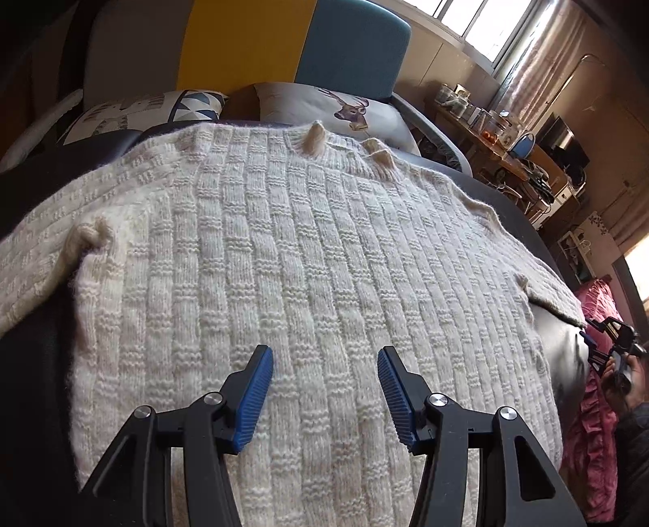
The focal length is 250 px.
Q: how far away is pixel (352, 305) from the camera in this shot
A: 162 mm
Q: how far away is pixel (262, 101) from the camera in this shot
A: 554 mm
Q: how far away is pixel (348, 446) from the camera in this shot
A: 112 mm
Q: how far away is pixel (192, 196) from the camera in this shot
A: 165 mm
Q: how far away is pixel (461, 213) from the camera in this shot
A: 304 mm
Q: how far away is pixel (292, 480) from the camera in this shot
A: 93 mm
